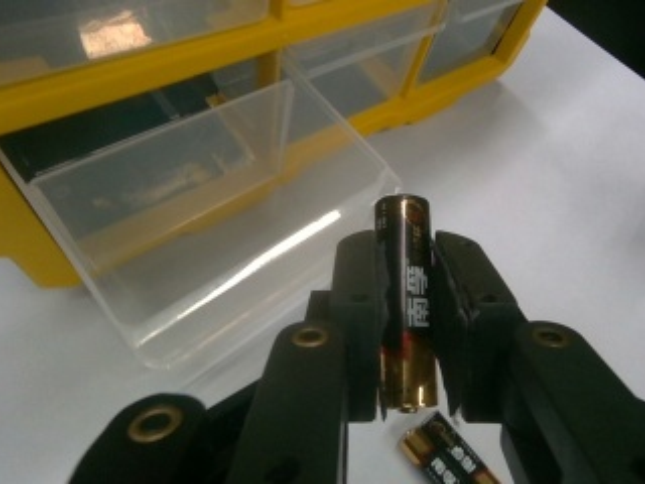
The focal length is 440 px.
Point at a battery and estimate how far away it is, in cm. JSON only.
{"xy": [402, 220], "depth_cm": 9.3}
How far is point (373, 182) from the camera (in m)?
0.185
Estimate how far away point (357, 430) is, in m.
0.230
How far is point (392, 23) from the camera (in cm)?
24.2
